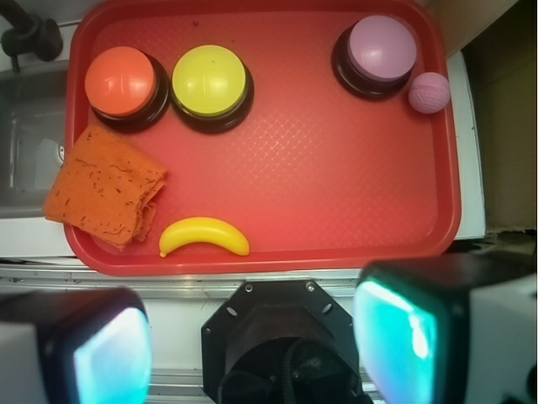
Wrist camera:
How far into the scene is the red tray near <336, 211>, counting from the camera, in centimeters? 27.9
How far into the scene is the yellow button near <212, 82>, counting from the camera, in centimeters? 24.6
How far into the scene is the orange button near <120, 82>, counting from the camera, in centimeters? 24.4
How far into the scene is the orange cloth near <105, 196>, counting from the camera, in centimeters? 24.7
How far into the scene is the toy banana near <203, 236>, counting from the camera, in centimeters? 25.6
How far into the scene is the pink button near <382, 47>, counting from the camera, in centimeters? 25.7
